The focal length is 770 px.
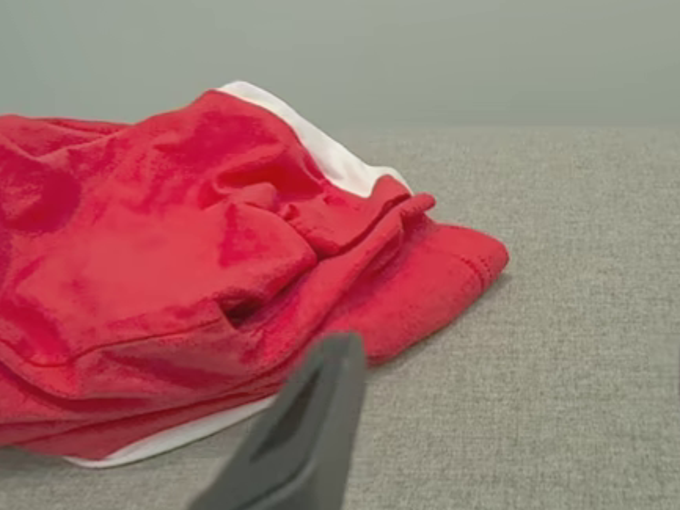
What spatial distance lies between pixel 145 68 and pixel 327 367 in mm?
743

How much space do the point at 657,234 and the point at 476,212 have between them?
0.262ft

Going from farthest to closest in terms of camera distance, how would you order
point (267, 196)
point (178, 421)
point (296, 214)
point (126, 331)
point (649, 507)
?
point (267, 196)
point (296, 214)
point (178, 421)
point (126, 331)
point (649, 507)

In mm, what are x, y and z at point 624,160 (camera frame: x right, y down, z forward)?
(142, -48, 369)

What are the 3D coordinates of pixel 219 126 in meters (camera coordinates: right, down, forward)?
(-0.048, -0.053, 0.344)

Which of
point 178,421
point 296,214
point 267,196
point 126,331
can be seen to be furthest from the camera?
point 267,196

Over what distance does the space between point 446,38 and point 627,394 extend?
0.549 m

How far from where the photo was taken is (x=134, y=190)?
0.335 m

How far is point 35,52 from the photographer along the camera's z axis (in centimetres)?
81.0

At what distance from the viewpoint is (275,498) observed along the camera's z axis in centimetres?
7.9

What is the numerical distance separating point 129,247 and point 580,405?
0.158m

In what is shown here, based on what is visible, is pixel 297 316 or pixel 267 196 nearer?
pixel 297 316

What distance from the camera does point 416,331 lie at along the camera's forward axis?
261 millimetres

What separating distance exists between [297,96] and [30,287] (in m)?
0.551

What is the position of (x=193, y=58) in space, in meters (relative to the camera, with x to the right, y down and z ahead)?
(-0.131, -0.183, 0.781)

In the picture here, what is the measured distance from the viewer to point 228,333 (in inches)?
8.84

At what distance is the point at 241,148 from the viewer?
0.342 metres

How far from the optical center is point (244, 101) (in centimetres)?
34.5

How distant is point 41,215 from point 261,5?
480 millimetres

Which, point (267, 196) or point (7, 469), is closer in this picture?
point (7, 469)

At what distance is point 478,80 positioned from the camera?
0.732 m

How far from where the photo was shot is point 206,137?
0.344m

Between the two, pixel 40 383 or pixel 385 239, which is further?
pixel 385 239
